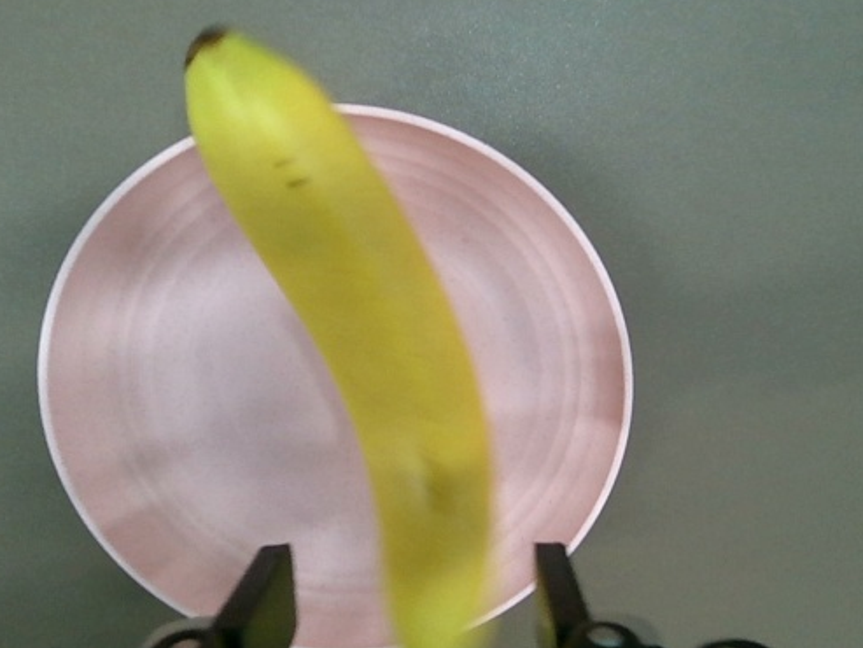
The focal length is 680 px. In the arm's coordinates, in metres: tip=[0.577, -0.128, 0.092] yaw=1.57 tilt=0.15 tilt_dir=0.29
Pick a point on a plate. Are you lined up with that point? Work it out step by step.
Plate: pixel (198, 431)
Where the gripper would land: (414, 479)
Gap right in the image ~ -0.079 m
Gap up in the image ~ 0.002 m
Image right, in the arm's axes = (cos(yaw), sin(yaw)) = (cos(1.57), sin(1.57)) = (0.001, 1.000)
Image up, in the arm's axes = (-sin(yaw), cos(yaw)) = (-1.000, 0.001)
Move = gap right * image right + gap up * image up = -0.079 * (0.001, 1.000) + 0.002 * (-1.000, 0.001) = (-0.002, -0.079) m
New position = tip + move = (0.577, -0.128) + (-0.002, -0.079) = (0.575, -0.207) m
Length of the move = sqrt((-0.002)**2 + (-0.079)**2) = 0.079 m
Lined up (within 0.02 m)? 0.079 >= 0.02, so no
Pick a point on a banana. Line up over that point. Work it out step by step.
Banana: pixel (287, 165)
Where the gripper would land: (414, 479)
Gap right in the image ~ -0.031 m
Gap up in the image ~ 0.097 m
Image right, in the arm's axes = (cos(yaw), sin(yaw)) = (cos(1.57), sin(1.57)) = (0.001, 1.000)
Image up, in the arm's axes = (-sin(yaw), cos(yaw)) = (-1.000, 0.001)
Move = gap right * image right + gap up * image up = -0.031 * (0.001, 1.000) + 0.097 * (-1.000, 0.001) = (-0.097, -0.031) m
New position = tip + move = (0.577, -0.128) + (-0.097, -0.031) = (0.480, -0.159) m
Length of the move = sqrt((-0.097)**2 + (-0.031)**2) = 0.102 m
Lined up already (within 0.02 m)? 0.102 >= 0.02, so no
